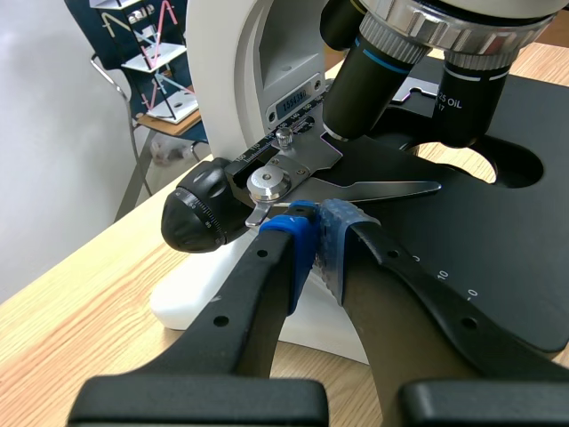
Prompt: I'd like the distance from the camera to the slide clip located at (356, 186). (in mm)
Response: 141 mm

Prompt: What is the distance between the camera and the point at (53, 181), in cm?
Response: 112.2 cm

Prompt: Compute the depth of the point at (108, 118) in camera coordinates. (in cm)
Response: 128.2 cm

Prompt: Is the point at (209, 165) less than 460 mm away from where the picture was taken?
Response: yes

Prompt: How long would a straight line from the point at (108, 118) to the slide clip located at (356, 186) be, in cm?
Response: 138.2 cm

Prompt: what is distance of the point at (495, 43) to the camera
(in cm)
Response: 10.0 cm

